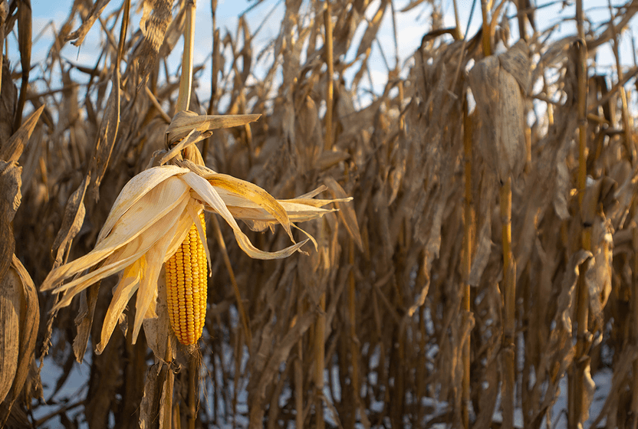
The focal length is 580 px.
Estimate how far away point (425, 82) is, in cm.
122.5
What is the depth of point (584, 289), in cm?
121.8
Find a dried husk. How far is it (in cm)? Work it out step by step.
Position in the image: (502, 109)
Opposite edges: (502, 54), (504, 181)
Size in the image = sqrt((504 - 502)**2 + (181 - 54)**2) = 127 px
True size ~ 23.0 cm
Depth = focal length * true size / size in the image = 580 * 23.0 / 127 = 105.0 cm
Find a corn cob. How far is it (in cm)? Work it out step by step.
Position in the image: (188, 286)
Opposite edges: (185, 345), (202, 213)
Size in the image = sqrt((202 - 185)**2 + (345 - 213)**2) = 133 px
True size ~ 15.5 cm
Depth = focal length * true size / size in the image = 580 * 15.5 / 133 = 67.6 cm
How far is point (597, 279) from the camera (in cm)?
120.9
